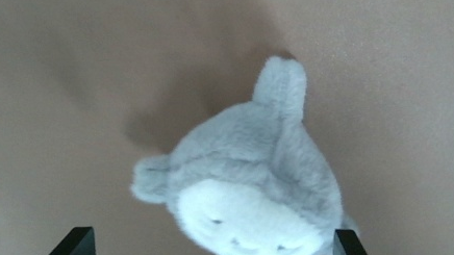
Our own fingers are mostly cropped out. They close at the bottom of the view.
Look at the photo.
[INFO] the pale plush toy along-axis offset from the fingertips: 5 mm
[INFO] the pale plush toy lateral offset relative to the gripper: Right 14 mm
